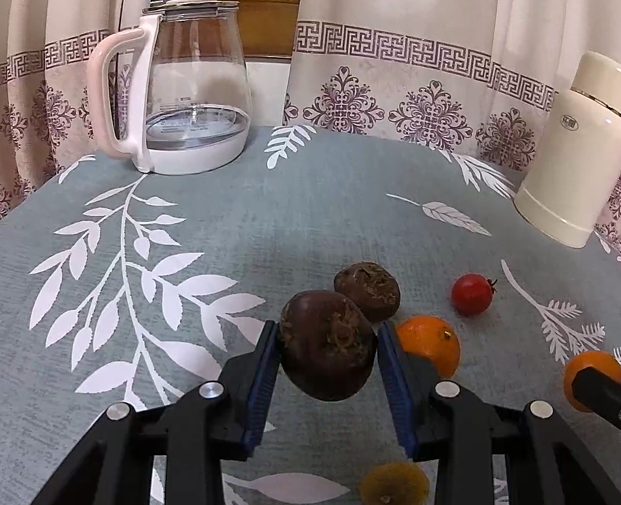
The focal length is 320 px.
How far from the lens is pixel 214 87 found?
302 millimetres

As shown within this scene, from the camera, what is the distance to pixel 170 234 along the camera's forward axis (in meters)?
0.23

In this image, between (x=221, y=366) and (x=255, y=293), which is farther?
(x=255, y=293)

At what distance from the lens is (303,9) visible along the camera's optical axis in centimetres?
35.7

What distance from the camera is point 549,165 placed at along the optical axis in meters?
0.30

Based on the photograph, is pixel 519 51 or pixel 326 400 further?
pixel 519 51

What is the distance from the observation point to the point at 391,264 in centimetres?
23.4

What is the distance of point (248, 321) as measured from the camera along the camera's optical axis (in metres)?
0.18

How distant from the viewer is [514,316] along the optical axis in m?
0.20

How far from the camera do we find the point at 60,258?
0.19 metres

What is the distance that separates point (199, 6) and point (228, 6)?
0.04m

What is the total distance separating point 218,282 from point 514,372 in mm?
202

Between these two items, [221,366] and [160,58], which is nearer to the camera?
[221,366]

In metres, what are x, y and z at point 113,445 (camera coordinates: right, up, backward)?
(-0.046, -0.044, -0.053)

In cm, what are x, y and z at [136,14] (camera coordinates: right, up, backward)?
(-30.4, 40.3, -36.8)

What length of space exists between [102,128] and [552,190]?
49.9 cm

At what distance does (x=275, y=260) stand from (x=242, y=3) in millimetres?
461

